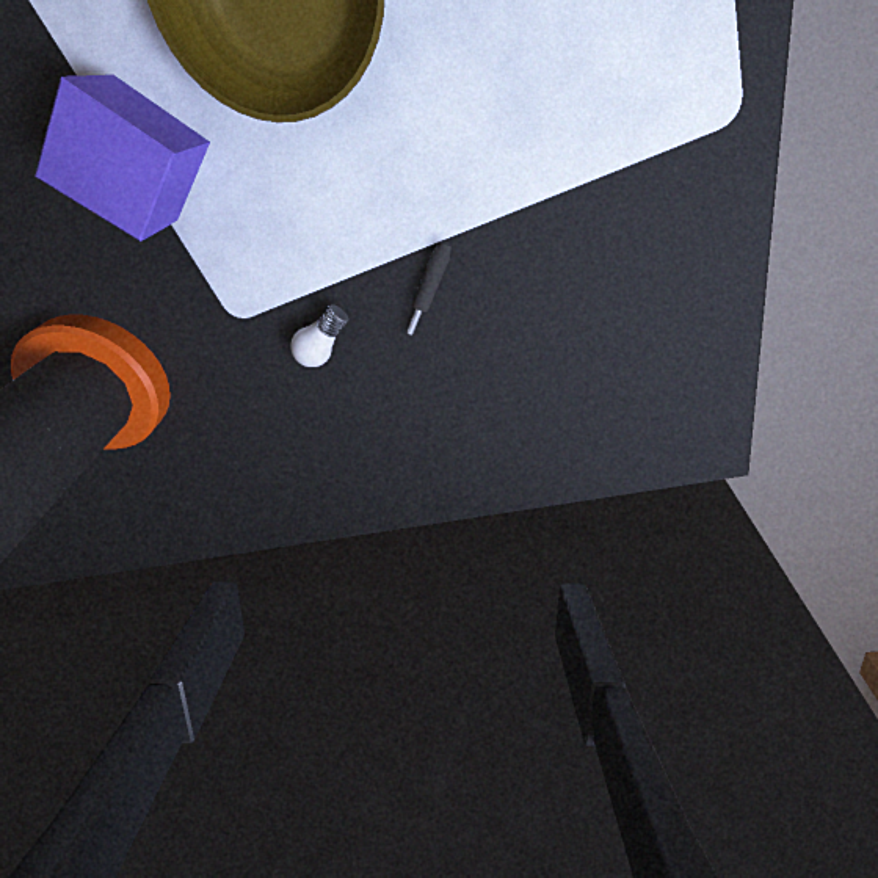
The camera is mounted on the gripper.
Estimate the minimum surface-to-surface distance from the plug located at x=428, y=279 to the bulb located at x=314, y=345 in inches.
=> Around 1.4 inches.
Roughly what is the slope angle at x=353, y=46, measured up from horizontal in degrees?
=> Around 52 degrees.
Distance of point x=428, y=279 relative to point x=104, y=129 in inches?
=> Around 6.5 inches.
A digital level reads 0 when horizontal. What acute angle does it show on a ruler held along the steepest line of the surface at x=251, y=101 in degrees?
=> Around 61 degrees.
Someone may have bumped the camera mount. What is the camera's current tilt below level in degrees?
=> Around 56 degrees.
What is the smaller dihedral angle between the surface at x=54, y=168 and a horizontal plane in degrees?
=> Around 0 degrees.
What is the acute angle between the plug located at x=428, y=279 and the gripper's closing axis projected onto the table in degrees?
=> Around 68 degrees.
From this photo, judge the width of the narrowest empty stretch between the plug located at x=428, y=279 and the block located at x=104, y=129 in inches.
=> Around 5.0 inches.
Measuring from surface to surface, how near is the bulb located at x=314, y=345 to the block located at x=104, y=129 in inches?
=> Around 3.4 inches.
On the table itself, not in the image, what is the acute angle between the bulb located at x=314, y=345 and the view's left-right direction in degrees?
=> Around 49 degrees.
